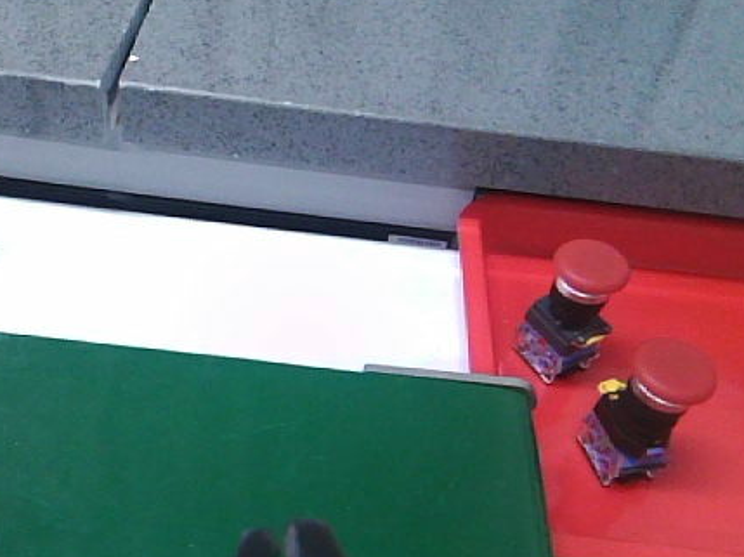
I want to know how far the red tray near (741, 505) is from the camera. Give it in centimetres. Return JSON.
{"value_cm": 42.8}
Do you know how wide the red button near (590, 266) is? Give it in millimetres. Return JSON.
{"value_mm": 36}
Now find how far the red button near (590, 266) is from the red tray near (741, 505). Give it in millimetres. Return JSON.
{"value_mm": 141}
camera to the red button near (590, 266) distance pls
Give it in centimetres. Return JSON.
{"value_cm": 43.1}
